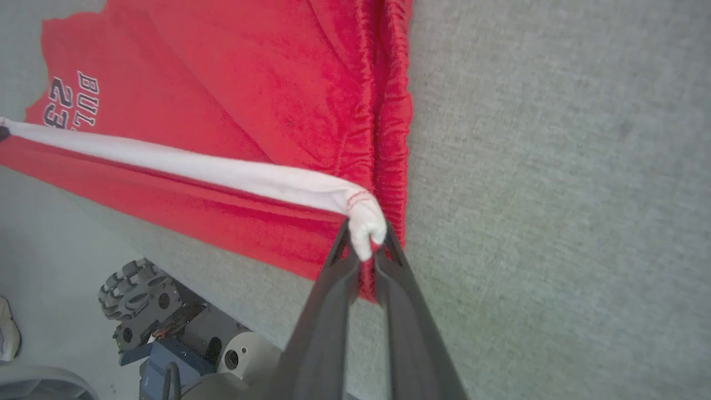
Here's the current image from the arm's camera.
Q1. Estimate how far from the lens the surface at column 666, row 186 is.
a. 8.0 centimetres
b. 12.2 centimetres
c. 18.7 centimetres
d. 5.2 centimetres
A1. a

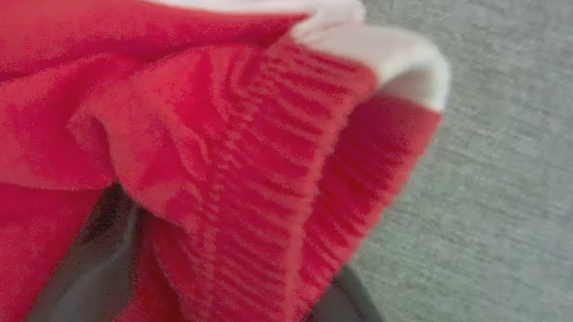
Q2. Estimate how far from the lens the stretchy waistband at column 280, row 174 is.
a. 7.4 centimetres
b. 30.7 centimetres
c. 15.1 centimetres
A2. a

